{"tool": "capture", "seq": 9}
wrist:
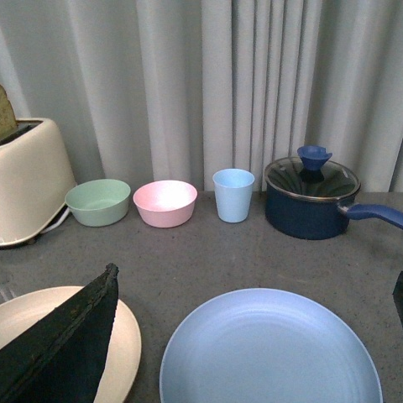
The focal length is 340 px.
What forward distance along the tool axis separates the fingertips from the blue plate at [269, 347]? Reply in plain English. Around 6.9 inches to go.
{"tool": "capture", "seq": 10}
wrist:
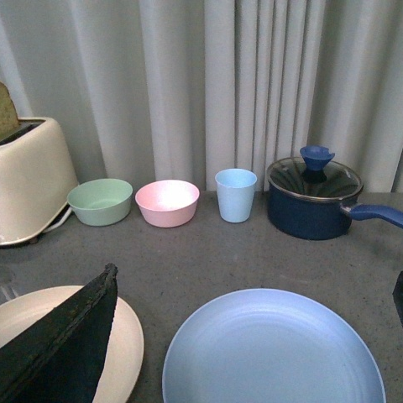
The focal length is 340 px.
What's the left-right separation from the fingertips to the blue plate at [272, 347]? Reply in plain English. About 1.8 inches right.
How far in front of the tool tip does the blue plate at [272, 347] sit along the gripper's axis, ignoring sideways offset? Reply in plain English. Approximately 6.9 inches.
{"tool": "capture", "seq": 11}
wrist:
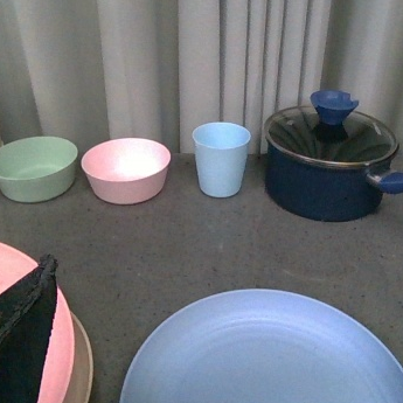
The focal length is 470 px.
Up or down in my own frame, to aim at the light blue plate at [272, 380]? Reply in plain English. It has to go down to point at the light blue plate at [272, 380].
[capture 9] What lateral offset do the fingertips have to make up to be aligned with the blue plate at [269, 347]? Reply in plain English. Best guess: 1.6 inches right.
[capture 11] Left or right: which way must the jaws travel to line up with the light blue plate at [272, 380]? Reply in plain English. Pretty sure it's right.
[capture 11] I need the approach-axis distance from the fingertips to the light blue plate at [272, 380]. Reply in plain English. Roughly 6.6 inches.
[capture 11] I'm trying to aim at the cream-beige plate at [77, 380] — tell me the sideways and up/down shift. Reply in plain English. 4.2 inches left and 9.5 inches down, then it's aligned.
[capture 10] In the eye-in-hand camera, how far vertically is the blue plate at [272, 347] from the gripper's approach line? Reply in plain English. Target offset 10.5 inches down.
